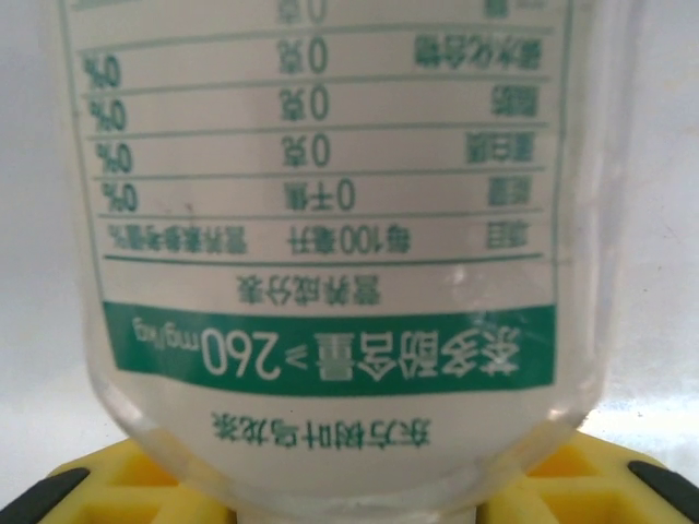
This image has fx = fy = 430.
Please report the distance between the lens and the point at (632, 299).
1: 13cm
2: 9cm
2
The point at (596, 98) and the point at (19, 108): which one is nearer to the camera?
1: the point at (596, 98)
2: the point at (19, 108)
1
Which is farther out, the point at (31, 43) or the point at (52, 481)?
1: the point at (31, 43)
2: the point at (52, 481)
1
Depth of the point at (364, 171) from the viewer?
1: 9cm
2: 5cm
3: 3cm
2
How far does the point at (632, 299) sit from the point at (596, 98)?
1: 4cm
2: 9cm
1
Checking: how far is the point at (590, 428) from my camera right now?
1: 6cm
2: 15cm
3: 24cm
4: 9cm
4
Using depth, how far is the point at (590, 428) from the point at (19, 108)?
1: 16cm
2: 10cm
3: 6cm
4: 3cm
1
